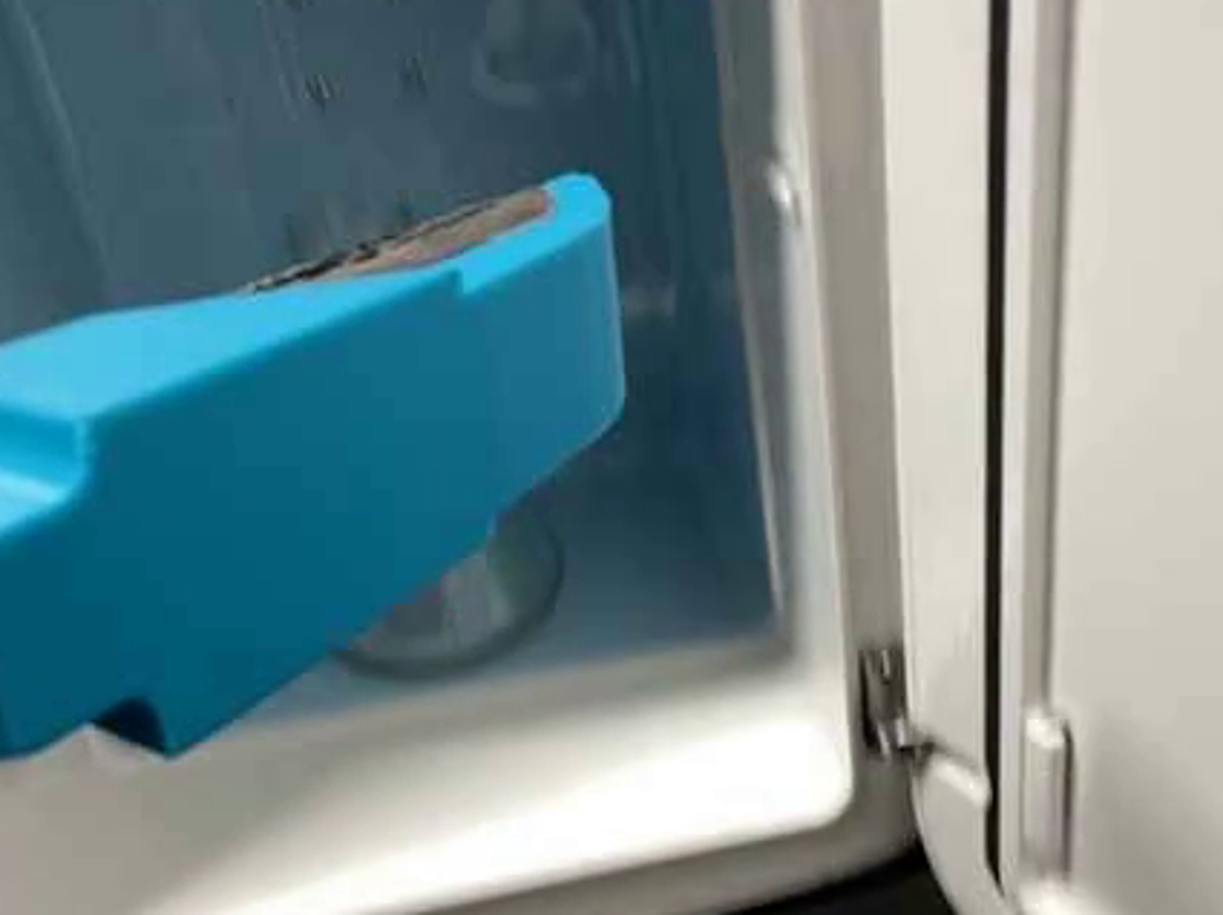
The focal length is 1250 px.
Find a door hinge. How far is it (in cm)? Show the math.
Pixel: (893, 738)
Opposite edges: (870, 649), (901, 757)
Apparent size = √((901 − 870)² + (757 − 649)²) = 112 px
Real size ≈ 2.7 cm
Depth = focal length × real size / apparent size = 1250 × 2.7 / 112 = 30.1 cm
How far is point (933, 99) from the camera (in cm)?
22.9
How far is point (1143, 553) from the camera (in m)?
0.231
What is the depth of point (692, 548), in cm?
45.4
